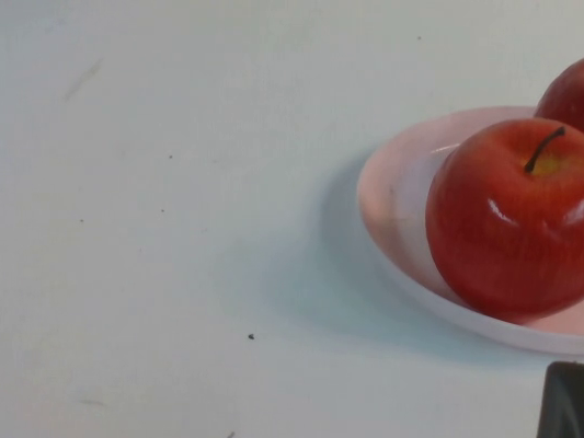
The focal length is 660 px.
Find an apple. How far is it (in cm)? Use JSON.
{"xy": [528, 207], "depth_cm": 23.6}
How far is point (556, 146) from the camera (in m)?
0.249
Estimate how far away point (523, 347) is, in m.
0.273
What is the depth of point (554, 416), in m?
0.107
